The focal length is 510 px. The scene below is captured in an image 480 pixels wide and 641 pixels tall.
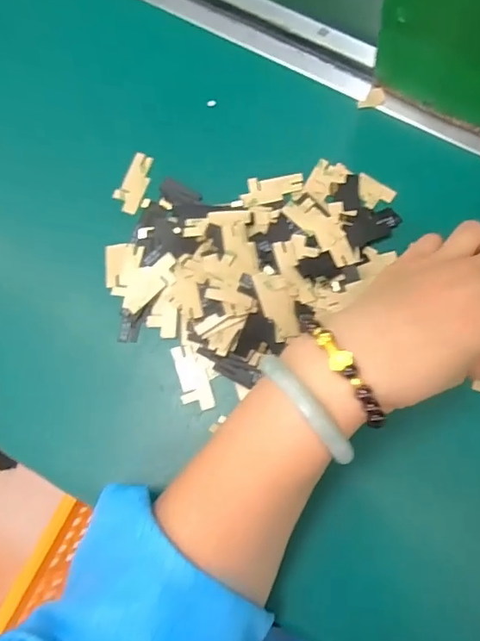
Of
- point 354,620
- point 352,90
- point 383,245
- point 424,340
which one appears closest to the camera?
point 424,340

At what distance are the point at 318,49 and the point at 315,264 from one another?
0.519 ft

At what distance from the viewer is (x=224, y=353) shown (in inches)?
11.82

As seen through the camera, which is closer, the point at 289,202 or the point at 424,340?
the point at 424,340

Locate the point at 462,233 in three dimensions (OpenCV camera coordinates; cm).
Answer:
(11.9, -4.6, 26.4)

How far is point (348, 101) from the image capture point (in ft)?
1.113

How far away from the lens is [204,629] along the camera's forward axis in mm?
213

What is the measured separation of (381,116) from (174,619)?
31.0 centimetres

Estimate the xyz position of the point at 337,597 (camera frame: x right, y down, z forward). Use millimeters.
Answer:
(53, 150, 262)

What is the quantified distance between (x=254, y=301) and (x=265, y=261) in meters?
0.029

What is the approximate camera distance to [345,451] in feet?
0.689

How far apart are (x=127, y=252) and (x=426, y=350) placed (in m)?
0.199

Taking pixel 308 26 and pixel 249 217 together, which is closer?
pixel 249 217

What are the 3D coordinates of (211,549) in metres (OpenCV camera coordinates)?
(-0.012, 0.101, 0.219)

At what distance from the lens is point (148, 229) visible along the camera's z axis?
0.331 metres

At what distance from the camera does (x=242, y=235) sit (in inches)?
12.29

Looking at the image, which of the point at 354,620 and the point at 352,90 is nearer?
the point at 354,620

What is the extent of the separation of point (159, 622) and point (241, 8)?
0.379 meters

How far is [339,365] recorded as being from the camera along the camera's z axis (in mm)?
199

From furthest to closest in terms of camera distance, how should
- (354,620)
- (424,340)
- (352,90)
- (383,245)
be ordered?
1. (352,90)
2. (383,245)
3. (354,620)
4. (424,340)

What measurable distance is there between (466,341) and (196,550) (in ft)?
0.492

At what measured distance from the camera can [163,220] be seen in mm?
332

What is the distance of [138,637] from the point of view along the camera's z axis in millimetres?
212
